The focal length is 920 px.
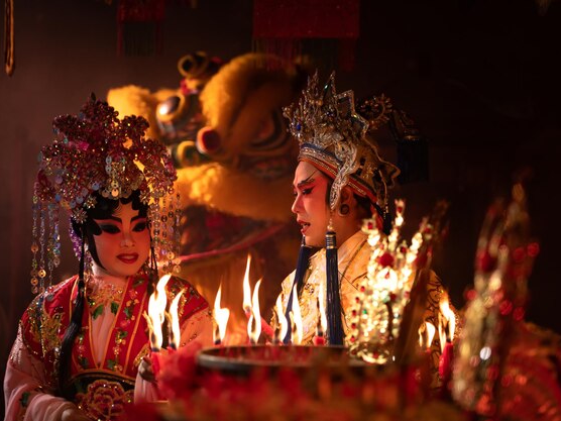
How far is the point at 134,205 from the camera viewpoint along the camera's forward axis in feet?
10.8

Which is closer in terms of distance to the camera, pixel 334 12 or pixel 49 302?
pixel 49 302

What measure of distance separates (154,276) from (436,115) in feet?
5.83

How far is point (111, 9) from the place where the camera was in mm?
4498

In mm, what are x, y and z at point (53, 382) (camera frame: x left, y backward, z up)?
(786, -3205, -595)

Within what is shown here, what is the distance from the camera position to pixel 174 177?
341 cm

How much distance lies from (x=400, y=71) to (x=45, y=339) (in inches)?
81.0

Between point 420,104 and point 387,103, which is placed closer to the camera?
point 387,103

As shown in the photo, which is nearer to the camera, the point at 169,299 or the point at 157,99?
the point at 169,299

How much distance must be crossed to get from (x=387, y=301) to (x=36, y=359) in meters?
1.63

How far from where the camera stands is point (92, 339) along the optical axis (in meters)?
3.18

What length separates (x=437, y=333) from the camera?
3.08m

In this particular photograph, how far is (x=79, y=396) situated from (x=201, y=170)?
62.8 inches

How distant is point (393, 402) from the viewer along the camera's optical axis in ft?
5.15

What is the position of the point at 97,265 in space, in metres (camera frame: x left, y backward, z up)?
(0.66, -3.34, -0.20)

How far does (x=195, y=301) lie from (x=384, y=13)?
183 centimetres

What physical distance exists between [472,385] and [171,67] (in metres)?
3.01

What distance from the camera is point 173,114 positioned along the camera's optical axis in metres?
4.44

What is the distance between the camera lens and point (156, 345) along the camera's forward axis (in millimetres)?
2311

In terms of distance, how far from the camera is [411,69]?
4.28m

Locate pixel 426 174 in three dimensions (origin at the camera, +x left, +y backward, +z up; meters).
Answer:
(-0.52, -3.28, 0.13)
